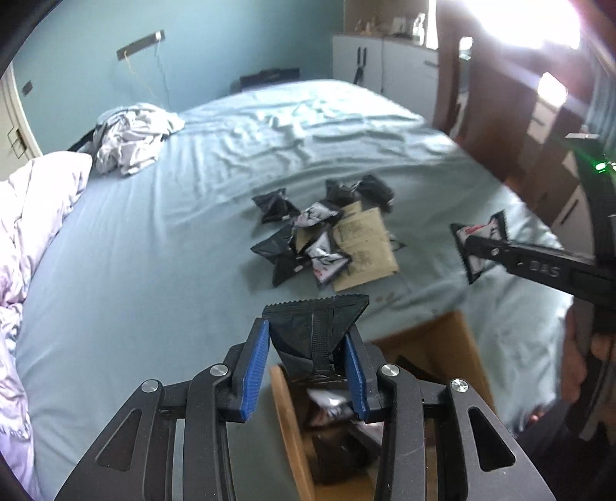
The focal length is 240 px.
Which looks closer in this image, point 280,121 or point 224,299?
point 224,299

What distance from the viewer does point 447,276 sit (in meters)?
0.278

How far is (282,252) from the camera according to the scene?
0.262 meters

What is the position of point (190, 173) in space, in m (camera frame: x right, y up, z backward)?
(-0.235, 0.183, -0.423)

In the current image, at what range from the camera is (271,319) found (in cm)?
11.6

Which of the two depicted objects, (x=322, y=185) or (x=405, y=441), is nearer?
(x=405, y=441)

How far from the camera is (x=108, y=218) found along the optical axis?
1.214 ft

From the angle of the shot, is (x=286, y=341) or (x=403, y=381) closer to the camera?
(x=403, y=381)

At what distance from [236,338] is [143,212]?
1.040ft

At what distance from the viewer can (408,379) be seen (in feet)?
0.227

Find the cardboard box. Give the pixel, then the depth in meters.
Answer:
[423,347], 0.228 meters

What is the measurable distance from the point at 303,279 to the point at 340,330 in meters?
0.176

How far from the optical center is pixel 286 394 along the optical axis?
0.155 meters

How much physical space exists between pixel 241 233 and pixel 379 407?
0.299 m

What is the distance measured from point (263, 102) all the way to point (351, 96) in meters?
0.292

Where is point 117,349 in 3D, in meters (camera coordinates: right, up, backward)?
(-0.248, -0.115, -0.227)

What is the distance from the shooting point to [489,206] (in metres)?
0.349

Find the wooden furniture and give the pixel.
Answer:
(500, 96)

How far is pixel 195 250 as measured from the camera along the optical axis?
1.022 feet
